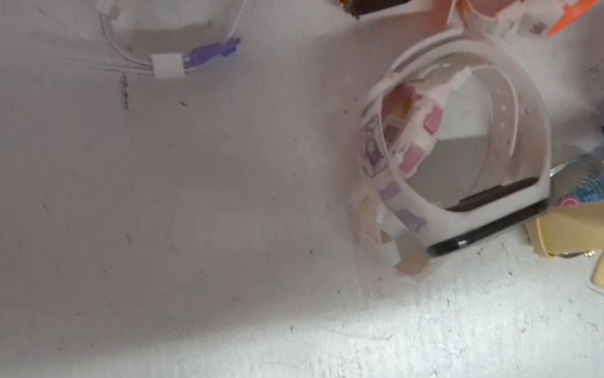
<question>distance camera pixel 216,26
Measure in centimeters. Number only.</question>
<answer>15.8</answer>
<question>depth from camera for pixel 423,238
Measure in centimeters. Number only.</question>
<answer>12.9</answer>
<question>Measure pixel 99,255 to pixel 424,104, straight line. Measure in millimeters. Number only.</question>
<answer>111</answer>
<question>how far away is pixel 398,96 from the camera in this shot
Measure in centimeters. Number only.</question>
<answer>13.9</answer>
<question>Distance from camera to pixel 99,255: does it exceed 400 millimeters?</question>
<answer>no</answer>
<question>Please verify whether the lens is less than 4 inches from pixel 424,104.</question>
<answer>no</answer>
